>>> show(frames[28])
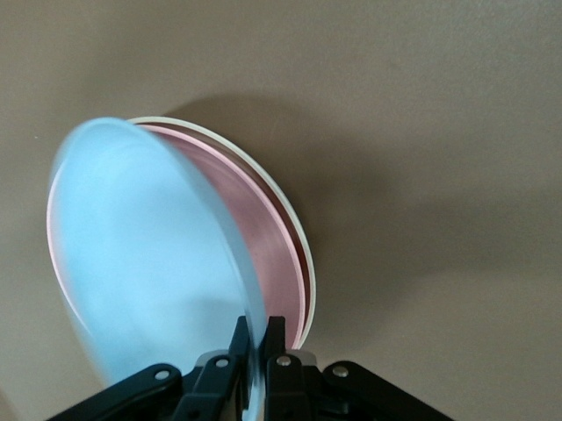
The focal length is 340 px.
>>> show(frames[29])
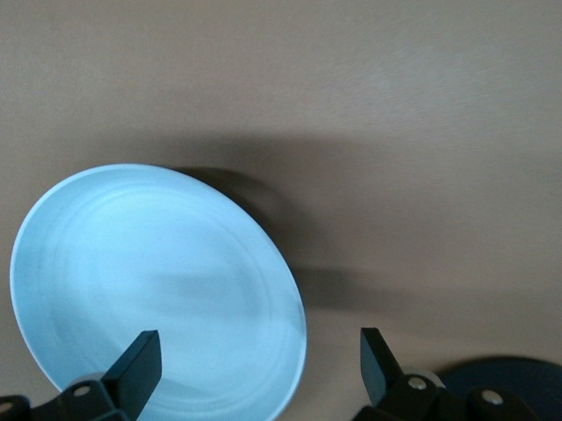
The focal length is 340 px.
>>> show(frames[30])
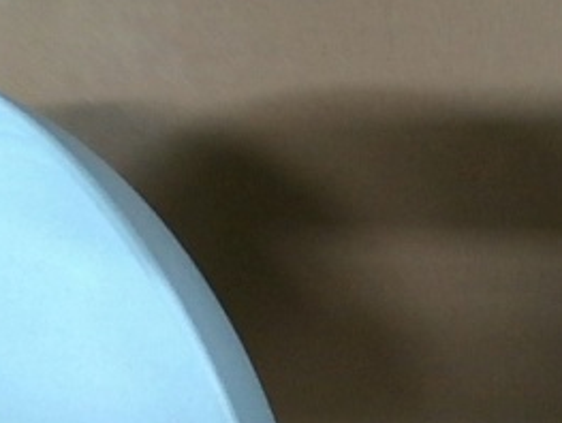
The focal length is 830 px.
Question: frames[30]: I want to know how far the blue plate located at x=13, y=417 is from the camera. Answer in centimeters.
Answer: 21.3 cm

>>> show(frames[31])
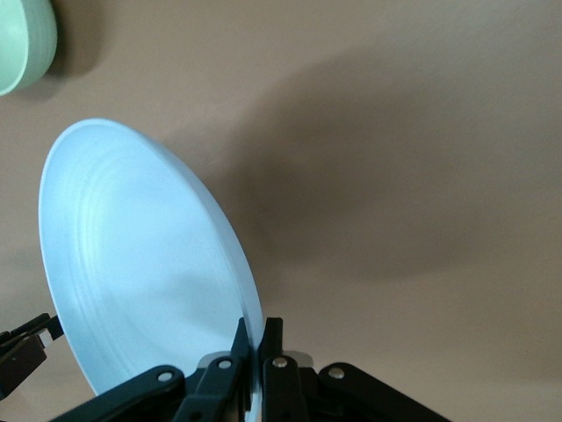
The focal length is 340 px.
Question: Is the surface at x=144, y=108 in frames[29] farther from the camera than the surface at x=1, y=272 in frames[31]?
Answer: no

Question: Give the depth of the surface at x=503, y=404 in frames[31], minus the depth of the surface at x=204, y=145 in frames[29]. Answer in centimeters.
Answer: 11.8 cm

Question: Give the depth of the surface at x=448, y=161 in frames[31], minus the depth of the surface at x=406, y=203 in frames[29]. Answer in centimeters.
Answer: 6.5 cm

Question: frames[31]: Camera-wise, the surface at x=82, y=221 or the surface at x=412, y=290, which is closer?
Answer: the surface at x=82, y=221

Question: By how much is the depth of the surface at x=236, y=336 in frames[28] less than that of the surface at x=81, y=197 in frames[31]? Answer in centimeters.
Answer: 7.5 cm

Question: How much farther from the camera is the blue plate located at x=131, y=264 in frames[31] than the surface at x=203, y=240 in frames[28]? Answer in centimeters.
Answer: 3.6 cm

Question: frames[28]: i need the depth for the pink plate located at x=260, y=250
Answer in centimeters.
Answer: 19.0 cm

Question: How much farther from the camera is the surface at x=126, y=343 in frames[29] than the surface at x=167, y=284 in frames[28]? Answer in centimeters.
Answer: 4.3 cm

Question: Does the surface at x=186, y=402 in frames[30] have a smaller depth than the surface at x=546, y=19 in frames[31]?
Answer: yes

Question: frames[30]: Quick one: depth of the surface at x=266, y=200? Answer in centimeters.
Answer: 23.1 cm

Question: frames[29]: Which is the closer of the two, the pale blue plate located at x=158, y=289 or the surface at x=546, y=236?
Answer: the surface at x=546, y=236

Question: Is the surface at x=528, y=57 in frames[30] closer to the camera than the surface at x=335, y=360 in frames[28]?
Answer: yes

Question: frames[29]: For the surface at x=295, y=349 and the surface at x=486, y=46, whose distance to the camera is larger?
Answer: the surface at x=295, y=349

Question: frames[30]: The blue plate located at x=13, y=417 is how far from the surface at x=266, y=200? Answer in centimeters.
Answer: 8.7 cm

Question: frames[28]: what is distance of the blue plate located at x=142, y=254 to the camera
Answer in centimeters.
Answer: 20.5 cm

